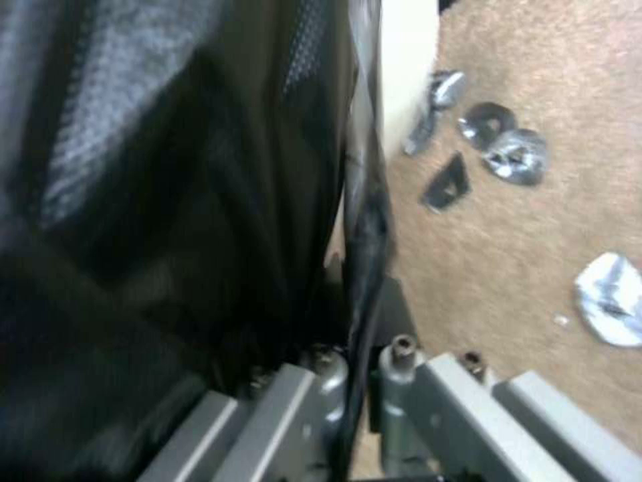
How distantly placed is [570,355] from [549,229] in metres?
0.093

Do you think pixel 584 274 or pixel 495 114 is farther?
pixel 495 114

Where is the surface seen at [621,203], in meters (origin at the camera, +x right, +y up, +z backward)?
(0.275, 0.026, -0.293)

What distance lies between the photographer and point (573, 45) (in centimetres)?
35.1

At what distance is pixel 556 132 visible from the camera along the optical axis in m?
0.340

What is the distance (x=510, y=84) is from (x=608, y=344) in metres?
0.232

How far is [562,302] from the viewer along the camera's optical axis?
29.9cm

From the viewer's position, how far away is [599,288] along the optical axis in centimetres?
28.4

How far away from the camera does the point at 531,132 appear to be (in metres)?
0.354

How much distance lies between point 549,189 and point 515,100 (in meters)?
0.093

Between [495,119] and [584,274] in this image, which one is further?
[495,119]

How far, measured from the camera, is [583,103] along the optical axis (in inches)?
13.04

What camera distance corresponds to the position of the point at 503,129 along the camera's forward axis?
0.373 metres

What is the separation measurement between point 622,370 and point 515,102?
0.229m

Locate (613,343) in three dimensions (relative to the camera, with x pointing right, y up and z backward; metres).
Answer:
(0.247, -0.065, -0.271)

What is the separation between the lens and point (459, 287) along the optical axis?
348 millimetres

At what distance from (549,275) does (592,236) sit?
0.045 metres

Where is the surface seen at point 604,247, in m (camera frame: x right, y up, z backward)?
(0.257, -0.004, -0.292)

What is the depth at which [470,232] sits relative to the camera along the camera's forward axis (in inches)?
14.24

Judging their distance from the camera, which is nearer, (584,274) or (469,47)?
(584,274)

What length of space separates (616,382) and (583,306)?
0.050 metres
